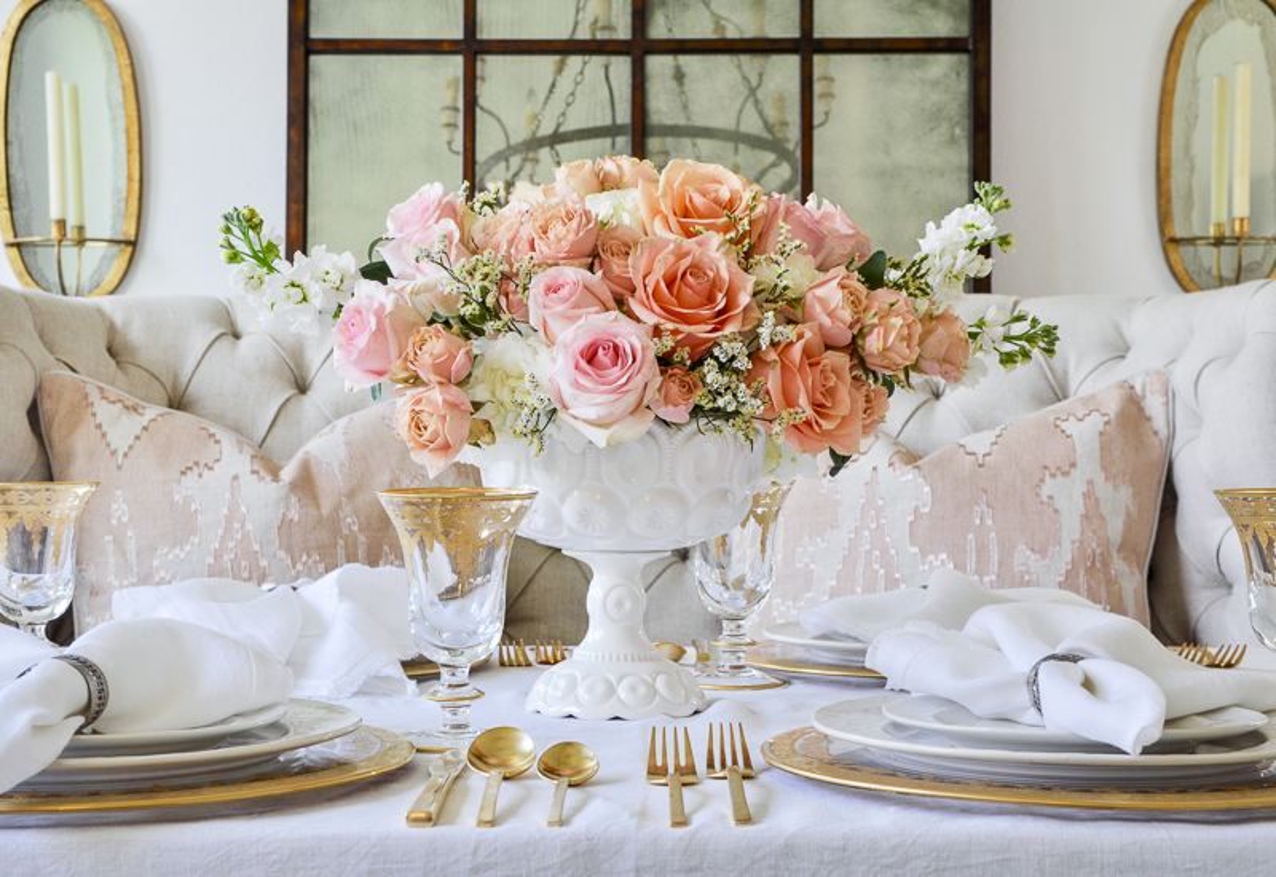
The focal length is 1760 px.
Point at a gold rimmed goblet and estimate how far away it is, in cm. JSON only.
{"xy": [456, 587], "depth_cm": 108.6}
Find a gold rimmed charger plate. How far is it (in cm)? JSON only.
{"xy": [803, 664], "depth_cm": 139.0}
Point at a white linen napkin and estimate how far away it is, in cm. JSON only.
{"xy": [303, 625], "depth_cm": 136.2}
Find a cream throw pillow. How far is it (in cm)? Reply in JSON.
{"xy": [216, 493], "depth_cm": 179.9}
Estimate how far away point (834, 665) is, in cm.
138.9
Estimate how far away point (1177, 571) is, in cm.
187.0
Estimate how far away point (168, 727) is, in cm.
101.8
